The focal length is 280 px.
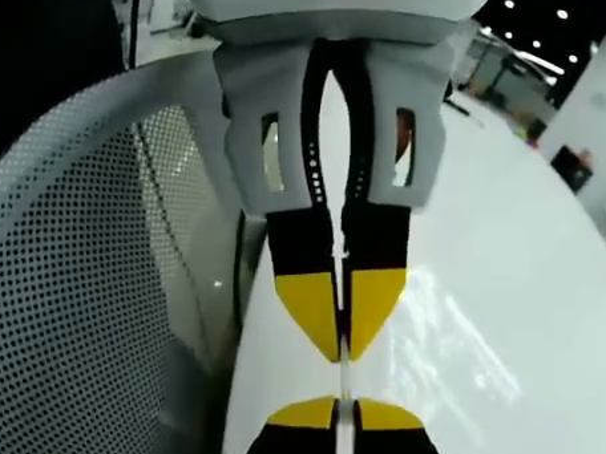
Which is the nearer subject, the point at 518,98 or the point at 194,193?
the point at 194,193

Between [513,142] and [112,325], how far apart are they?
4.708ft

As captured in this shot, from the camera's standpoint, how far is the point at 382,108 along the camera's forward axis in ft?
0.289

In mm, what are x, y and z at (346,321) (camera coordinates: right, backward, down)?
(18, -114, 40)

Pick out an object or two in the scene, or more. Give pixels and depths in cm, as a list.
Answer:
- white table (554, 254): 39.3 cm

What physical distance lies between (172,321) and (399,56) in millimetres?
201

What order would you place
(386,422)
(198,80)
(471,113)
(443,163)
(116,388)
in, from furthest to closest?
(471,113)
(443,163)
(198,80)
(116,388)
(386,422)

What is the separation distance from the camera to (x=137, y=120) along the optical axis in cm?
14.2

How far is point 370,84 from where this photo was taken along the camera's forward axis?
0.282 ft

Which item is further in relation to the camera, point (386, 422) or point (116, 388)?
point (116, 388)

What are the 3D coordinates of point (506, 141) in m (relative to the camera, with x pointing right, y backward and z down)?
(0.841, -0.926, -0.398)

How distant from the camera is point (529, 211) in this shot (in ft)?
1.589

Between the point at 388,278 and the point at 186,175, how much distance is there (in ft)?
0.520

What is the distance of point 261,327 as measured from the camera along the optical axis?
0.195 m

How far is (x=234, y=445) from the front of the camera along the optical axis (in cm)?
13.1

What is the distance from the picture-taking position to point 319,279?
10.5 cm

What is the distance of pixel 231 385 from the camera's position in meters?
0.161

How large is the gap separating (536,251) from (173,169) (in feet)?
1.787
